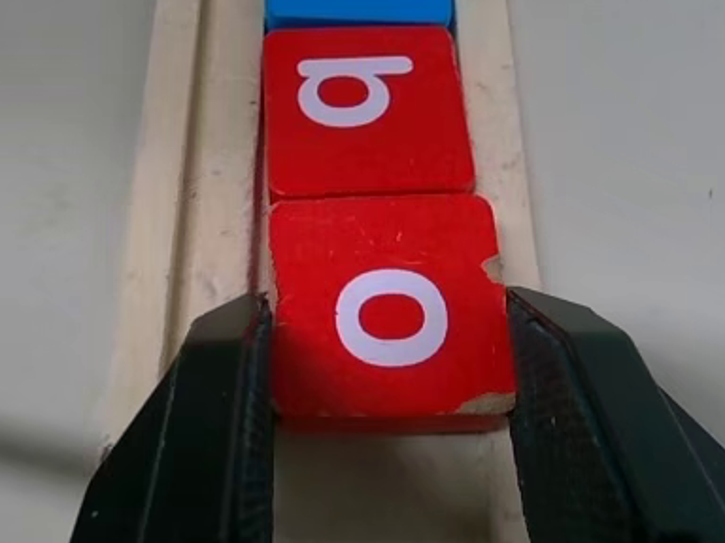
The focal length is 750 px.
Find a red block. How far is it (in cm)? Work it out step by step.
Location: (365, 102)
Edge pixels: (264, 115), (462, 106)
Size in the image = √((462 - 264)² + (115 - 106)²) = 198 px
True size ≈ 2.9 cm
Distance from the camera = focal length · true size / size in the image = 750 · 2.9 / 198 = 11.0 cm
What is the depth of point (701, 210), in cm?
11.8
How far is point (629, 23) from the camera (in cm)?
13.4
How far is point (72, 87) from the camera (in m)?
0.123
